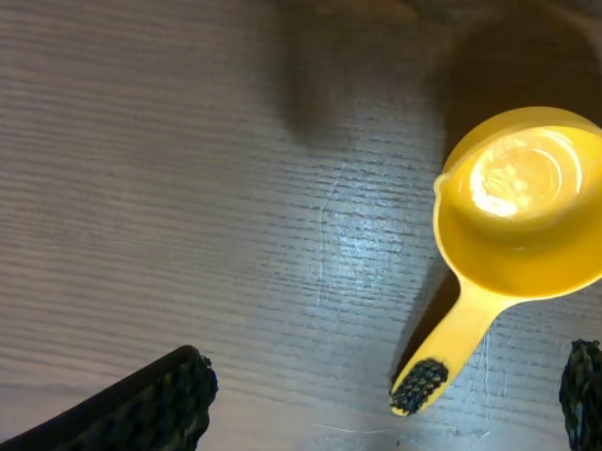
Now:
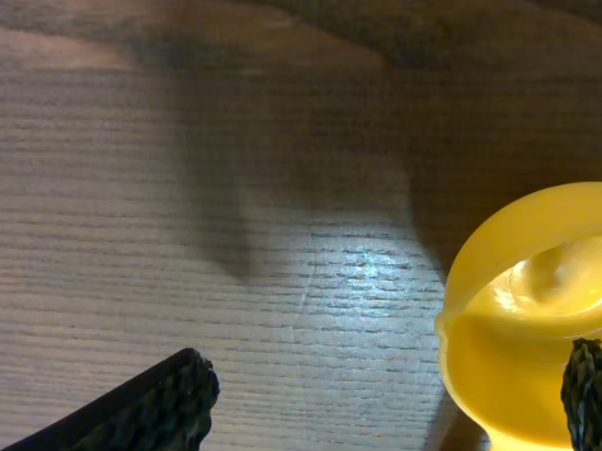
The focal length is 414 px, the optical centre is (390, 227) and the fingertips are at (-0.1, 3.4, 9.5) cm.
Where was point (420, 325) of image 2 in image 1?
[417, 217]
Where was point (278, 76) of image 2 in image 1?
[341, 17]
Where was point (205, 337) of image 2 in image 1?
[252, 212]
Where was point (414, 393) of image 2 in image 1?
[406, 272]
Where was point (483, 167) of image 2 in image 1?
[475, 98]
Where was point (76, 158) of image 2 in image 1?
[184, 60]
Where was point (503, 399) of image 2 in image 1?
[472, 261]
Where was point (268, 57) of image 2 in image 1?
[336, 2]
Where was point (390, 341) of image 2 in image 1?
[393, 227]
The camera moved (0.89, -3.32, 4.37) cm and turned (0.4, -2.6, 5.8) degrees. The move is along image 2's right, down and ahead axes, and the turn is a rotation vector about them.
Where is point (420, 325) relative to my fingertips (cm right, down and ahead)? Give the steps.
In image 1: (417, 217)
Lens distortion: small
Corrected for the turn = (417, 217) rotated by (-0.4, 2.6, -5.8) degrees = (435, 216)
Shift in y = 216 - 325 = -109 px
Pixels from centre = 216 - 227 = -11 px
Depth = (focal length * move down - pixels from centre * move ahead) / shift = (414 * (-3.32) - (-11) * 4.37) / (-109) = (-1374.48 - (-48.07)) / (-109) = -1326.41 / (-109) = 12.2 cm
Right of the camera = (x - centre x) * depth / focal length = (420 - 390) * 12.2 / 414 = 0.9 cm
Down from the camera = (y - centre y) * depth / focal length = (325 - 227) * 12.2 / 414 = 2.9 cm
From the fingertips = (right, down, depth) - fingertips = (0.9, 2.9, 12.2) - (-0.1, 3.4, 9.5) = (1.0, -0.5, 2.7) cm
Would the fingertips close on that exact spot? no
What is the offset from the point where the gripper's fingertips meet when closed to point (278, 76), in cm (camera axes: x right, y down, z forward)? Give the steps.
In image 1: (341, 17)
Lens distortion: small
Corrected for the turn = (341, 17) rotated by (-0.4, 2.6, -5.8) degrees = (339, 27)
Shift in x = 339 - 278 = 61 px
Pixels from centre = 339 - 390 = -51 px
Depth = (focal length * move right - pixels from centre * move ahead) / shift = (414 * 0.89 - (-51) * 4.37) / 61 = (368.46 - (-222.87)) / 61 = 591.33 / 61 = 9.7 cm
Right of the camera = (x - centre x) * depth / focal length = (278 - 390) * 9.7 / 414 = -2.6 cm
Down from the camera = (y - centre y) * depth / focal length = (76 - 227) * 9.7 / 414 = -3.5 cm
From the fingertips = (right, down, depth) - fingertips = (-2.6, -3.5, 9.7) - (-0.1, 3.4, 9.5) = (-2.5, -6.9, 0.2) cm
Would the fingertips close on that exact spot? no
